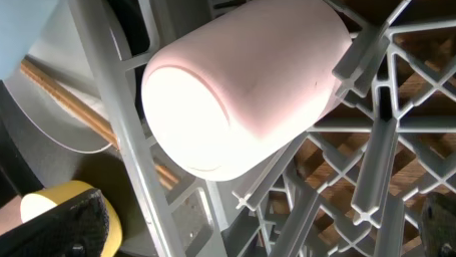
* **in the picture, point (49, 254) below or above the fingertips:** Below.
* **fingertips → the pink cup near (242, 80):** 42 mm.
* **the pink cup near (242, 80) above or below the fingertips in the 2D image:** Above.
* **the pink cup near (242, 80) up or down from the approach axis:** Up.
